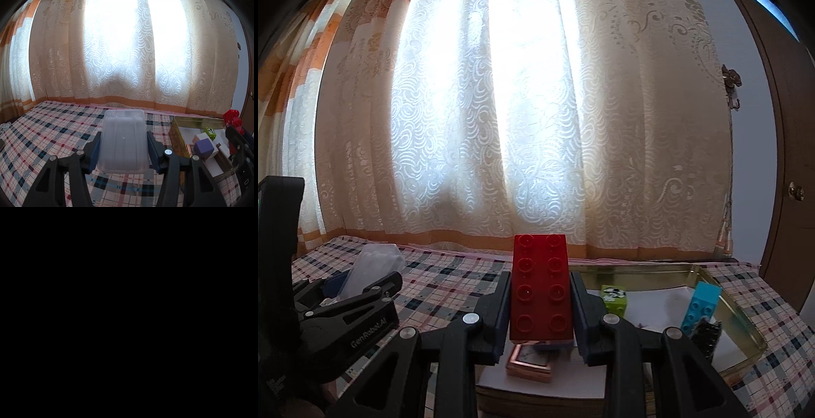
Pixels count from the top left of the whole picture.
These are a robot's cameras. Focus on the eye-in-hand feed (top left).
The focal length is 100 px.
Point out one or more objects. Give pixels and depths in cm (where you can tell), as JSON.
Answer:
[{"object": "gold tin tray", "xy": [174, 135], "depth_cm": 20.8}, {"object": "clear plastic box", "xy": [123, 140]}, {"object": "purple cube", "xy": [203, 147]}, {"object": "plaid cloth", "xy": [55, 127], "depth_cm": 25.7}]

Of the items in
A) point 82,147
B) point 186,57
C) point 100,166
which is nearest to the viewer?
point 100,166

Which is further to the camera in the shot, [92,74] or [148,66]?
[92,74]

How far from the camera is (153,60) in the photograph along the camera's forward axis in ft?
0.936

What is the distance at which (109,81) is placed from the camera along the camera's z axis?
0.386 metres

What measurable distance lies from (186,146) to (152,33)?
333 mm

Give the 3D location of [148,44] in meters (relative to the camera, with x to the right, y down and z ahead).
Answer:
(0.078, -0.206, 0.257)

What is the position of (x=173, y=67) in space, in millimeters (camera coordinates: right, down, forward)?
(170, -143, 281)

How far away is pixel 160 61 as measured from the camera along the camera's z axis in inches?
11.51

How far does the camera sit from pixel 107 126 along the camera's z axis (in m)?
0.111

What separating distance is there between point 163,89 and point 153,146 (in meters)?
0.297

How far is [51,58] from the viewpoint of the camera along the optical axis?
331 mm

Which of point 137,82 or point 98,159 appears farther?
point 137,82

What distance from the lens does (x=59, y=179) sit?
47mm

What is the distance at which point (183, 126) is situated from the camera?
25.4 cm

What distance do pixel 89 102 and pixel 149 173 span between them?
36.0cm

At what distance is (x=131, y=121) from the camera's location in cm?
11.6
